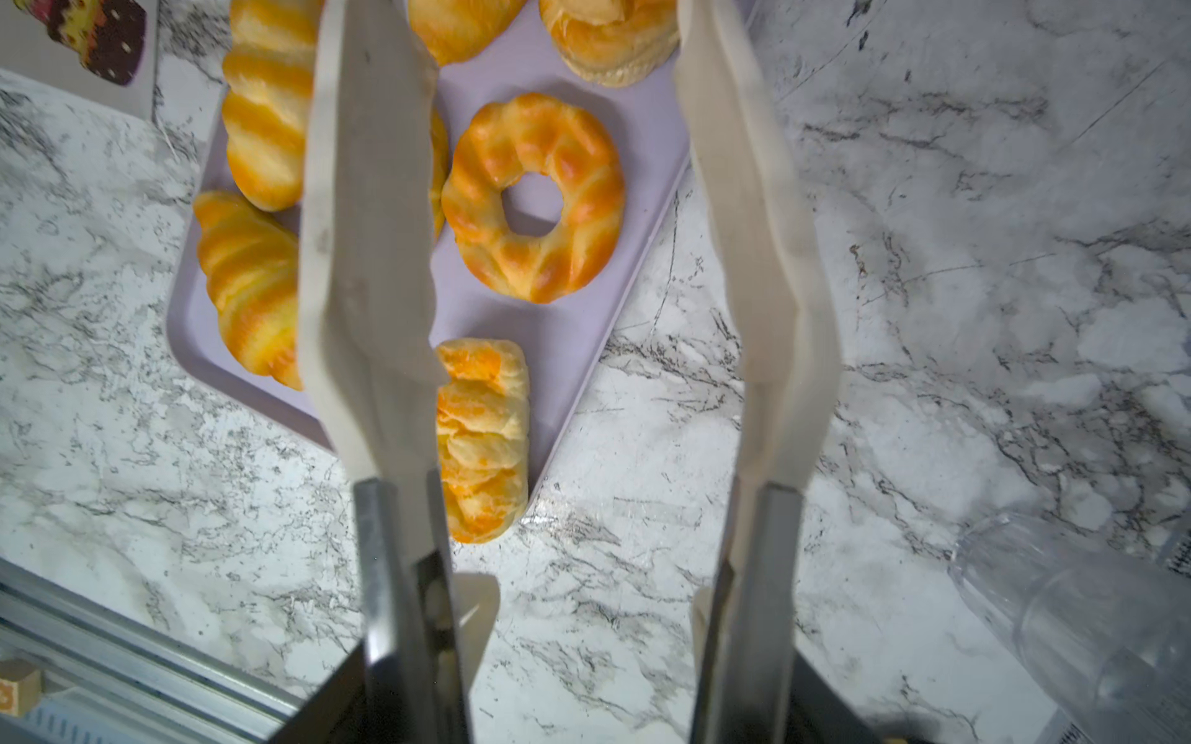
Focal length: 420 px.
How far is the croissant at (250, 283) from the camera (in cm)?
24.0
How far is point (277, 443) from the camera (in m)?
0.29
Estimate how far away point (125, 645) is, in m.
0.33
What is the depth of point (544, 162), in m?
0.23
